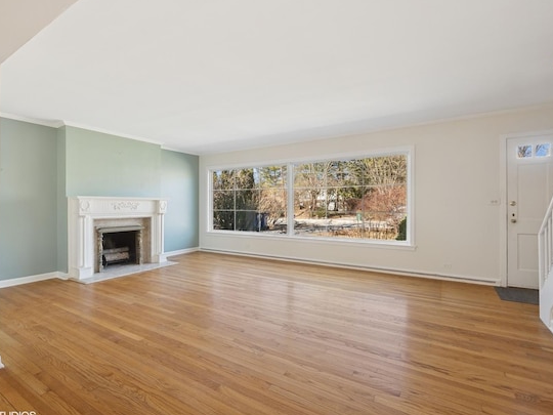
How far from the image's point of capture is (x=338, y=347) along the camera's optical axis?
2.29 m

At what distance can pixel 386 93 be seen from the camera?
328 centimetres

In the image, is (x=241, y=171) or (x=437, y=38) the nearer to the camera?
(x=437, y=38)

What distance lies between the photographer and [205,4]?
183cm

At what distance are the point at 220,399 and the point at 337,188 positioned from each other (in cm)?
432

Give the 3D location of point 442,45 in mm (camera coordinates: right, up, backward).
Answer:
(1367, 1329, -2270)

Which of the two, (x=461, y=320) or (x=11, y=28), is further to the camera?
(x=461, y=320)

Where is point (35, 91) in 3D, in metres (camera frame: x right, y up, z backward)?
(-2.79, 1.34, -3.25)

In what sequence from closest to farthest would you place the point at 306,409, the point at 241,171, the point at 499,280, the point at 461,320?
the point at 306,409
the point at 461,320
the point at 499,280
the point at 241,171

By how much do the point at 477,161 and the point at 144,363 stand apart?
15.7 ft

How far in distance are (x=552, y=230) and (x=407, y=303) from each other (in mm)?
1595

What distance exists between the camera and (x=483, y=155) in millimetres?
4043

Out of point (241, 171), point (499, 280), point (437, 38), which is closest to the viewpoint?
point (437, 38)

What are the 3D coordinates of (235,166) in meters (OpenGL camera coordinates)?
(-0.99, 0.97, -6.64)

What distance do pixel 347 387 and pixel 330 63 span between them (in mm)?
2617

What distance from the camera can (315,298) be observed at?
351 centimetres

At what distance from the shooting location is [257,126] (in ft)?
15.4

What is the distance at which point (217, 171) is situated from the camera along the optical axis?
279 inches

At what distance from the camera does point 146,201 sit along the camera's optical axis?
17.8 feet

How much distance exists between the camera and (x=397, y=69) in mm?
2679

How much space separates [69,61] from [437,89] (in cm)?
378

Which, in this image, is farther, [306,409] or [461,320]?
[461,320]

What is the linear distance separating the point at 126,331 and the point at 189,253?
4221 millimetres
